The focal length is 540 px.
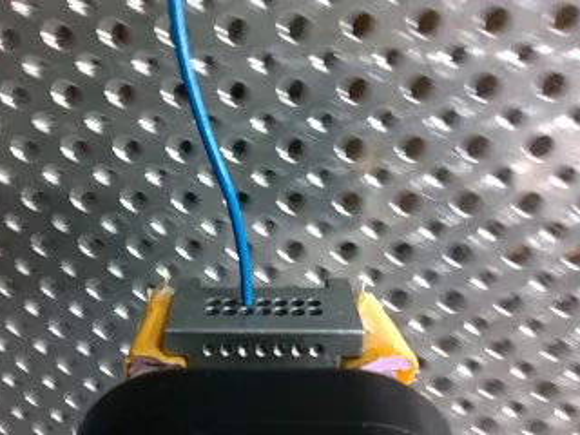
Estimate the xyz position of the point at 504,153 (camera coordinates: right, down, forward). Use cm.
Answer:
(7.1, -2.1, 18.7)

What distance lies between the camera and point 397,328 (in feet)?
0.711

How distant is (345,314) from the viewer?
4.66 inches

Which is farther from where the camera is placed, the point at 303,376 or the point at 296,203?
the point at 296,203

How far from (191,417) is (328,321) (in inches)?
1.87

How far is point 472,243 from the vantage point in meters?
0.200

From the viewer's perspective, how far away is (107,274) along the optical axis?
0.218m

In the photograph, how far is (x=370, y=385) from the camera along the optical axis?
3.21 inches

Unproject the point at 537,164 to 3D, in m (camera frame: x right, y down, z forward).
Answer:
(0.082, -0.018, 0.188)

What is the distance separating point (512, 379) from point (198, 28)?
0.178 m

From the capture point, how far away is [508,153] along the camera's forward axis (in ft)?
0.614

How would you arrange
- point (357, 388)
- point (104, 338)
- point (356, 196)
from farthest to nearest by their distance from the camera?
point (104, 338), point (356, 196), point (357, 388)

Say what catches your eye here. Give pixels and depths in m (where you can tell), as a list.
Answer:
- table (457, 136): 0.186 m
- blue cable (216, 147)
- connector (263, 321): 0.115 m

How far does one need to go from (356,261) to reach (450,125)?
0.059 m

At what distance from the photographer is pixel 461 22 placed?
0.173 meters

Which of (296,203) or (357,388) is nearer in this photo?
(357,388)

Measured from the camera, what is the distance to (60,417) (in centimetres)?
25.2

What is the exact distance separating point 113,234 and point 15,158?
0.150 ft
